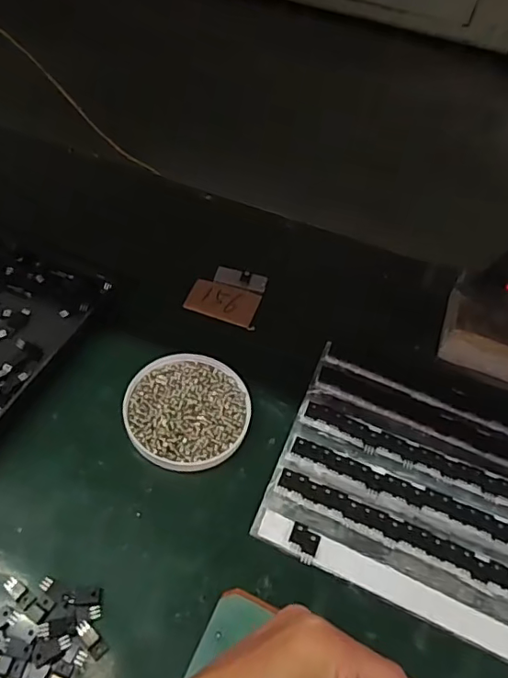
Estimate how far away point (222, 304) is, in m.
0.51
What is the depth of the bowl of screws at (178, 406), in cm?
43.2
